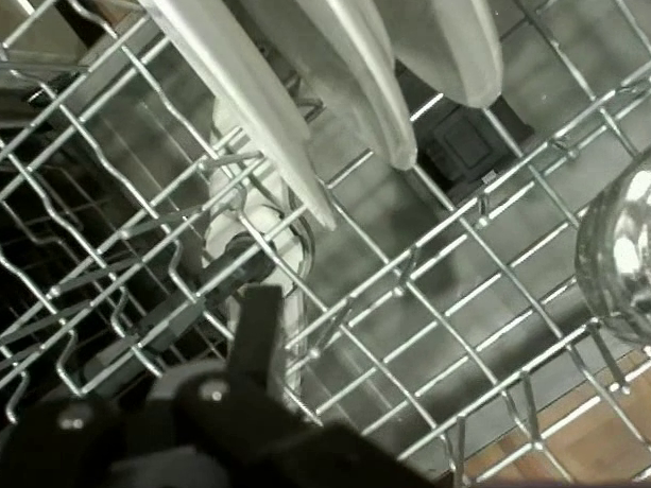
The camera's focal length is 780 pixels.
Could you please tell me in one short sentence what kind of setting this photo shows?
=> It shows the inside of an open dishwasher, seen through a wire rack.
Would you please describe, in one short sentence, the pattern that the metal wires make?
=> The wires cross each other to form an open grid.
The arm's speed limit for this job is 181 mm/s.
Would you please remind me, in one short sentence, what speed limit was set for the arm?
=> The arm's speed limit is 181 mm/s.
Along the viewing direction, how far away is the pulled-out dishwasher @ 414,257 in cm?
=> 37.4
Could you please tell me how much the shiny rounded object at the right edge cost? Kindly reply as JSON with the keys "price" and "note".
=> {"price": null, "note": "The photo doesn't show what the object cost, so I can't tell."}
